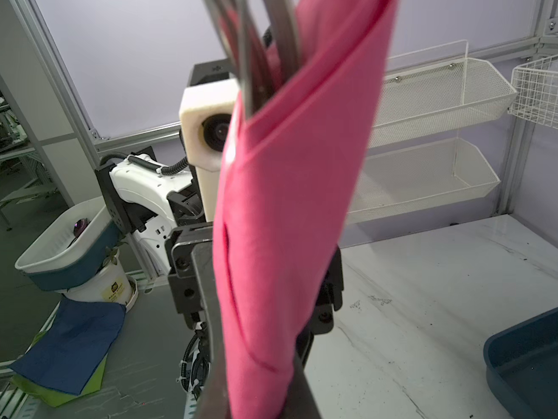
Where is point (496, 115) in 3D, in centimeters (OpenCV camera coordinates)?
(40.3, -16.6, 56.5)

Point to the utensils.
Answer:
[248,31]

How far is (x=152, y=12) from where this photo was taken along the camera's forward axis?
530mm

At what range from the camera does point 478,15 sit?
23.82 inches

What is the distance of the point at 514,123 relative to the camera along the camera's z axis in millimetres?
746

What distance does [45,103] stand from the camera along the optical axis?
77.7 centimetres

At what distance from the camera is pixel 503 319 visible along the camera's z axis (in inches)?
23.53

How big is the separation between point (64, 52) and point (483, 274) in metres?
1.011

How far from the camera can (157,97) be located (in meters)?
0.611

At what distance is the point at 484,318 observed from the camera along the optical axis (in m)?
0.603

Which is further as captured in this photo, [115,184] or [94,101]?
[94,101]

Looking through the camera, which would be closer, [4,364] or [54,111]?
[4,364]

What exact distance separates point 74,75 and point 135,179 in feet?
1.257

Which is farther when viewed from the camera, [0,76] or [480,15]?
[0,76]

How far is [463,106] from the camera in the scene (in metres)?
0.533

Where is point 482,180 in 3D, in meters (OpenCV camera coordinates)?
(0.435, -0.061, 0.658)

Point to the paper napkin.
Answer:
(291, 207)

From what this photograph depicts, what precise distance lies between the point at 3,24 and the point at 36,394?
0.858 metres

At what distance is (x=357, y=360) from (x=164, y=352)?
409 mm
